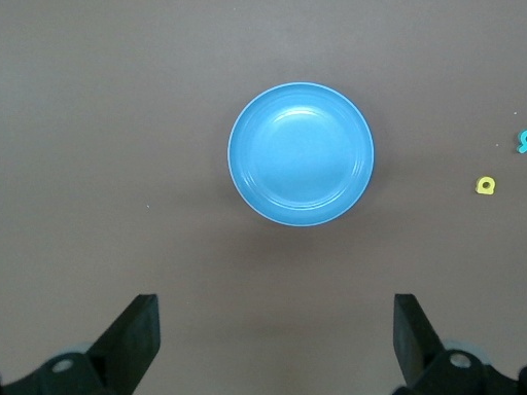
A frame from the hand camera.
The blue plate is approximately 7.8 inches in width.
